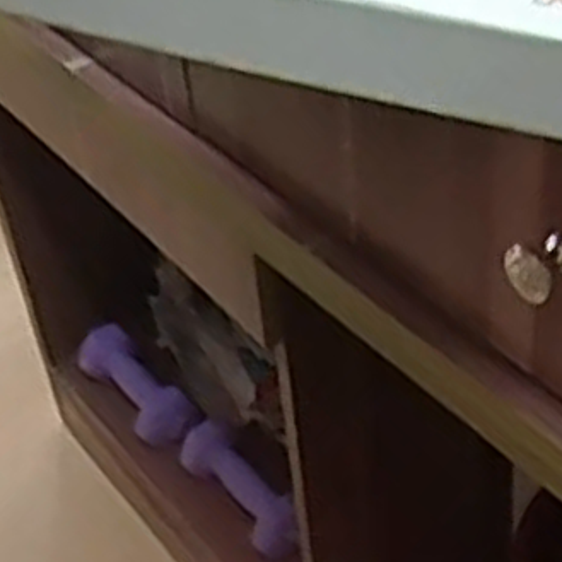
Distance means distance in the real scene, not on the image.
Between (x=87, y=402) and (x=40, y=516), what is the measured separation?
5.66 inches

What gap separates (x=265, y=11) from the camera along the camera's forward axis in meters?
0.343

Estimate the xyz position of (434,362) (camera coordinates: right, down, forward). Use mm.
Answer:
(68, 36, 495)

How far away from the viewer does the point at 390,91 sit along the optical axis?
0.332 meters

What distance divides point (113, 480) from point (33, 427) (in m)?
0.152

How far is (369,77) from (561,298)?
5.49 inches

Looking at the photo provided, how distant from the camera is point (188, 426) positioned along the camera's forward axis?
4.059ft

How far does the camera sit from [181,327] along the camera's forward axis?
4.343 feet

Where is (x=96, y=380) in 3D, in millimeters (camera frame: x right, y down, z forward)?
(-213, 115, 1333)

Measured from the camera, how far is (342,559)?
904 millimetres

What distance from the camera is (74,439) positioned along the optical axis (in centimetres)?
141.8

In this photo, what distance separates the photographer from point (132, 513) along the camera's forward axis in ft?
4.400

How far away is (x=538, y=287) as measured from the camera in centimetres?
40.4

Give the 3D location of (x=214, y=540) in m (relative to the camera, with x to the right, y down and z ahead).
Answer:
(-0.068, 0.270, 1.181)

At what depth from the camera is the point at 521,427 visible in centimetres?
45.8

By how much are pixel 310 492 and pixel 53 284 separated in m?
0.566
